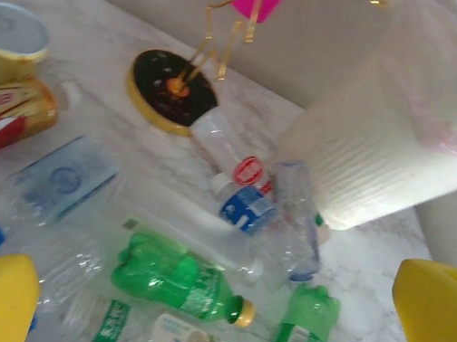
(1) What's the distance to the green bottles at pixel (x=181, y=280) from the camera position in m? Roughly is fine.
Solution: It's 0.35 metres away.
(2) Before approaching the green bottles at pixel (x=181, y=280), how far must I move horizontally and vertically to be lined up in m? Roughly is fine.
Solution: About 0.03 metres to the left and 0.20 metres down.
